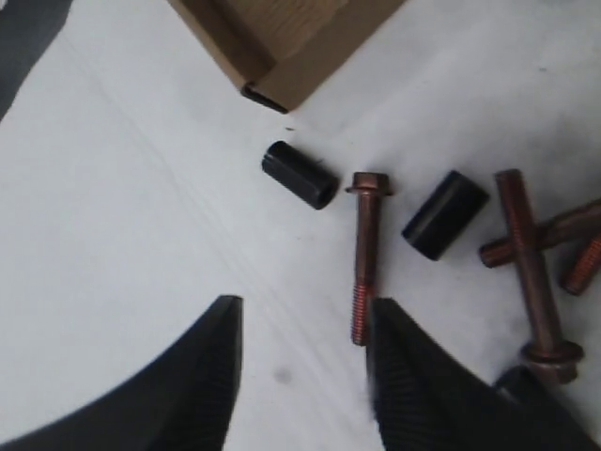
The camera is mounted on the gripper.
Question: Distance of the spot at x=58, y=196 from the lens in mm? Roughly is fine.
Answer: 291

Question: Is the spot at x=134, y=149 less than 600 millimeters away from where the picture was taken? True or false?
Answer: true

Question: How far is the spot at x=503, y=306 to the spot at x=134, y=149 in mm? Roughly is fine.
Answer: 206

